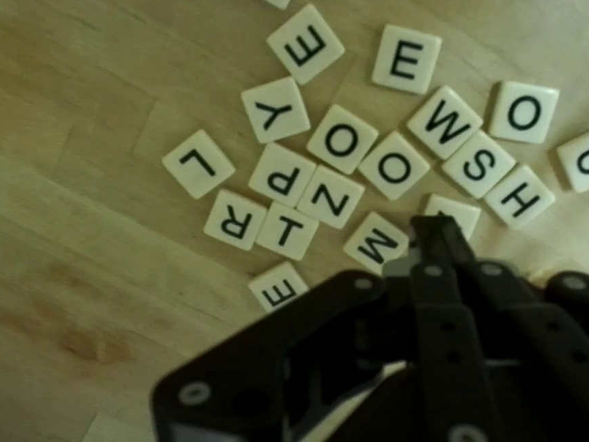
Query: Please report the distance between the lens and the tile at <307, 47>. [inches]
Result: 6.3
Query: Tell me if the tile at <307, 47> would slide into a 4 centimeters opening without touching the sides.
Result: yes
